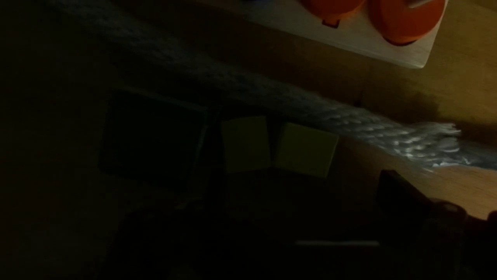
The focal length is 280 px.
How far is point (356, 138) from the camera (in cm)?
17.5
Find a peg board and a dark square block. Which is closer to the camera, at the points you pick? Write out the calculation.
Peg board: pixel (411, 58), depth ≈ 16.3 cm
Dark square block: pixel (153, 138), depth ≈ 12.2 cm
Depths: 12.2 < 16.3
Closer to the camera: dark square block
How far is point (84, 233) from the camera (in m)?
0.182
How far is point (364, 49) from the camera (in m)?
0.161
